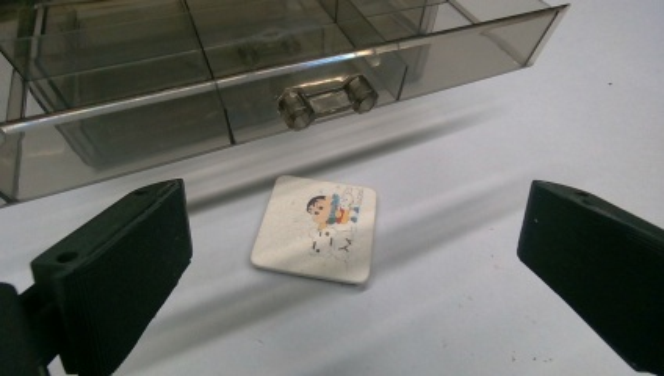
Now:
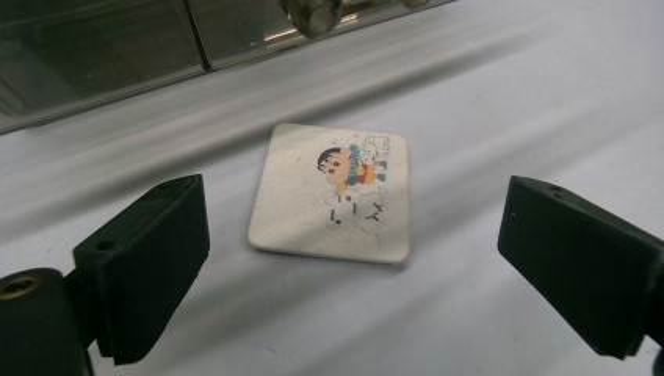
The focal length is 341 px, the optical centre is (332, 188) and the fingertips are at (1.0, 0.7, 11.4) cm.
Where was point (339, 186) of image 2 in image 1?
[321, 224]
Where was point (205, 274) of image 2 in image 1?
[215, 284]
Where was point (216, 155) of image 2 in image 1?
[232, 197]
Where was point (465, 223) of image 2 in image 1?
[415, 257]
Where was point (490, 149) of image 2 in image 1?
[443, 201]
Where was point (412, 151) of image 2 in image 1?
[380, 200]
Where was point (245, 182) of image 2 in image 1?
[251, 218]
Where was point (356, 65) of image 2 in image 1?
[344, 132]
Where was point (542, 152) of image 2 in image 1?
[482, 206]
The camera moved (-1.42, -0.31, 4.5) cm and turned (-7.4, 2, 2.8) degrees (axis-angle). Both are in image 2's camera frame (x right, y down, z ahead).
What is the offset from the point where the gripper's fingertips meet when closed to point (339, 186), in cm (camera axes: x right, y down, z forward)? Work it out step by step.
Match in image 1: (321, 224)
Lens distortion: small
With the camera's turn undone = (321, 224) rotated by (7.4, -2, -2.8) degrees = (310, 181)
Parallax in x = 310 - 339 = -29 px
Pixels from centre = 310 - 332 = -22 px
Depth = (focal length * move right - pixels from centre * move ahead) / parallax = (341 * (-1.42) - (-22) * 4.5) / (-29) = (-484.22 - (-99)) / (-29) = -385.22 / (-29) = 13.3 cm
Right of the camera = (x - centre x) * depth / focal length = (339 - 332) * 13.3 / 341 = 0.3 cm
Down from the camera = (y - centre y) * depth / focal length = (186 - 188) * 13.3 / 341 = -0.1 cm
From the fingertips = (right, down, depth) - fingertips = (0.3, -0.1, 13.3) - (1.0, 0.7, 11.4) = (-0.7, -0.8, 1.9) cm
Between the fingers? no
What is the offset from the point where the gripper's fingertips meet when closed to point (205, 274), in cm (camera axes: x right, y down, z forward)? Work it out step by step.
Match in image 1: (215, 284)
Lens distortion: small
With the camera's turn undone = (215, 284) rotated by (7.4, -2, -2.8) degrees = (209, 245)
Parallax in y = 245 - 274 = -29 px
Pixels from centre = 245 - 188 = 57 px
Depth = (focal length * move down - pixels from centre * move ahead) / parallax = (341 * (-0.31) - 57 * 4.5) / (-29) = (-105.71 - 256.5) / (-29) = -362.21 / (-29) = 12.5 cm
Right of the camera = (x - centre x) * depth / focal length = (205 - 332) * 12.5 / 341 = -4.7 cm
Down from the camera = (y - centre y) * depth / focal length = (274 - 188) * 12.5 / 341 = 3.2 cm
From the fingertips = (right, down, depth) - fingertips = (-4.7, 3.2, 12.5) - (1.0, 0.7, 11.4) = (-5.7, 2.5, 1.1) cm
Between the fingers? no
